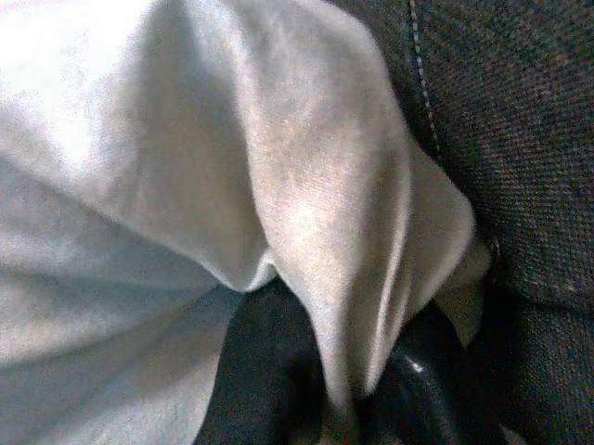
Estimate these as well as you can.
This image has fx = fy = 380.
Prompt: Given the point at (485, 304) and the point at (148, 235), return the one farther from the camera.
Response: That would be the point at (485, 304).

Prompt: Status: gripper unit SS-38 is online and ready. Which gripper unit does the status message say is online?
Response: The status message says gripper unit SS-38 is online.

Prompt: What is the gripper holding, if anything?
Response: The gripper is pinching a bunched-up fold of white fabric.

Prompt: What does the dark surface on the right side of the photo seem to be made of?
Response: It seems to be made of woven, denim-like cloth.

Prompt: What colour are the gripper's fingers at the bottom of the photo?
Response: Black

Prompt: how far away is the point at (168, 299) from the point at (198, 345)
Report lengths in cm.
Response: Close to 1.4 cm.

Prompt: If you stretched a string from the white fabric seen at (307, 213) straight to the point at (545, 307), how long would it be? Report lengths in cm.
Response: About 5.8 cm, straight-line.

